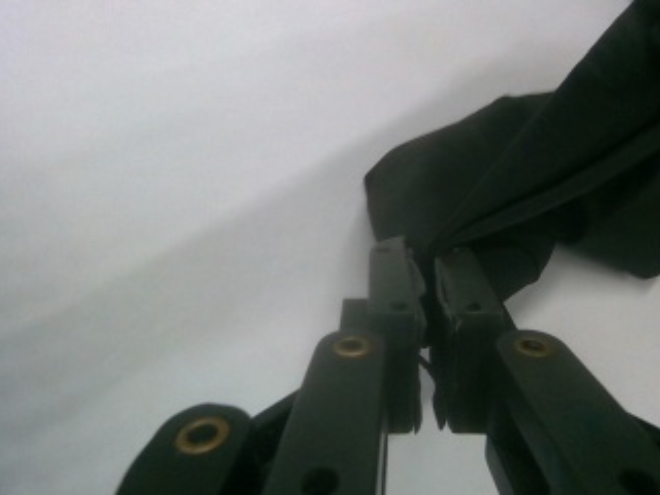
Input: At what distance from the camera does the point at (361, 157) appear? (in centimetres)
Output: approximately 24.9 cm
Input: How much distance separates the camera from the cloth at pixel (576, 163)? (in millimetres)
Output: approximately 159 mm
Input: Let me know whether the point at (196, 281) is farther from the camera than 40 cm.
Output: no
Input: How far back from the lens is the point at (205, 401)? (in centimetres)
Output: approximately 16.9 cm
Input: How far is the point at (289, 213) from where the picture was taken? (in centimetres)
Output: approximately 21.9 cm
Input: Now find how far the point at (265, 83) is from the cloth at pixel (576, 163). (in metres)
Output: approximately 0.174 m
